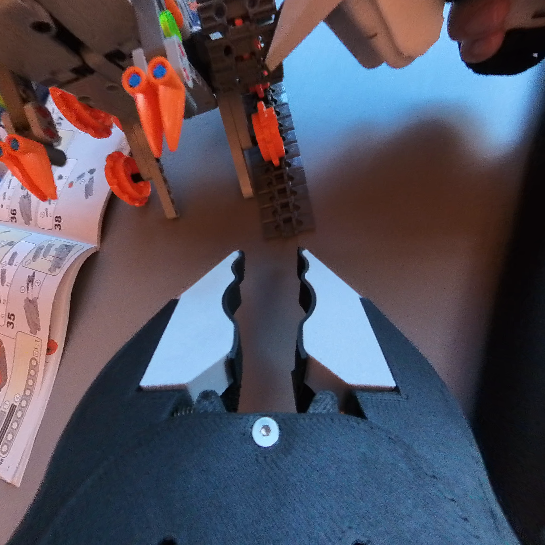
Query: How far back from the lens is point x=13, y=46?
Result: It's 7.6 centimeters away.
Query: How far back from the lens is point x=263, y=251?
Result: It's 17.0 centimeters away.
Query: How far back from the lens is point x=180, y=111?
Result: It's 7.1 centimeters away.
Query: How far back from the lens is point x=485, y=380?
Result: It's 12.7 centimeters away.
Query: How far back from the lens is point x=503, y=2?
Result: It's 11.0 centimeters away.
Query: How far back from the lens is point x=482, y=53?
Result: It's 12.8 centimeters away.
